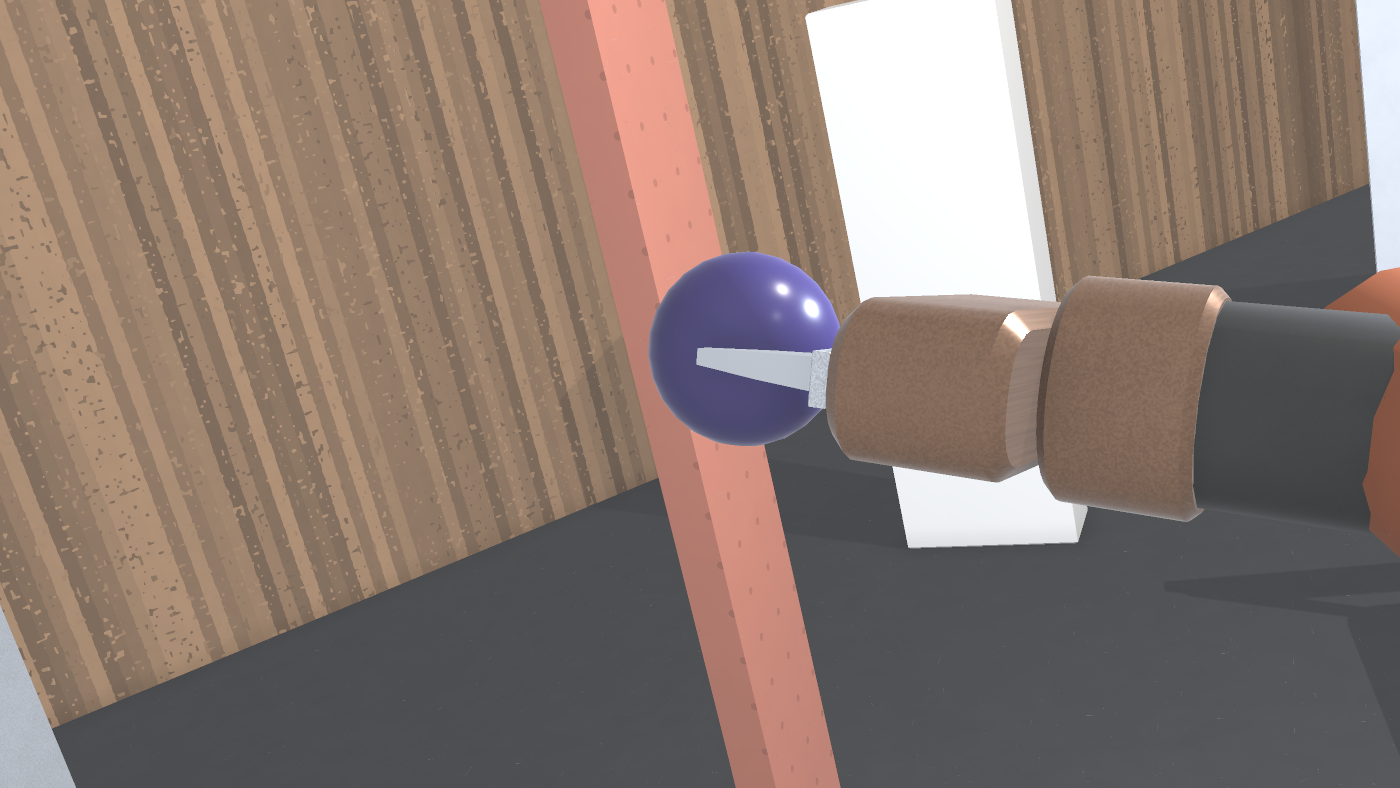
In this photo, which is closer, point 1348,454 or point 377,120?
point 1348,454

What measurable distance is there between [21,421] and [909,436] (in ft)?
8.035

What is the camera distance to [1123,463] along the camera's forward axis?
0.365m

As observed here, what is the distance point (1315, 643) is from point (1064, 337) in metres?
1.712

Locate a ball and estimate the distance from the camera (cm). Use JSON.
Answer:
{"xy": [738, 319], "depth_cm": 42.3}

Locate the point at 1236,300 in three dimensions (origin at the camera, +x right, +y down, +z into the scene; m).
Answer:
(1.385, -0.241, 3.411)

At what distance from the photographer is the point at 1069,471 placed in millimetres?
376

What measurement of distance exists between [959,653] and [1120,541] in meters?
0.427

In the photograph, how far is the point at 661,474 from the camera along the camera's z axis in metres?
1.145

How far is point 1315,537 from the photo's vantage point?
214.4 cm

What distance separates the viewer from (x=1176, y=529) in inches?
89.73

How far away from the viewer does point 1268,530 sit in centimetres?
220.2

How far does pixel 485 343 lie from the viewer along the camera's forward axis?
9.363 feet

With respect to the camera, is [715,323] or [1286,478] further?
[715,323]

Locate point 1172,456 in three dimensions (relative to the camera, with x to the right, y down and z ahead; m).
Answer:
(0.127, 0.017, 0.356)

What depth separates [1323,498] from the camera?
34.7 cm

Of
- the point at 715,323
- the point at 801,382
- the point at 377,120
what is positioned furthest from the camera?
the point at 377,120
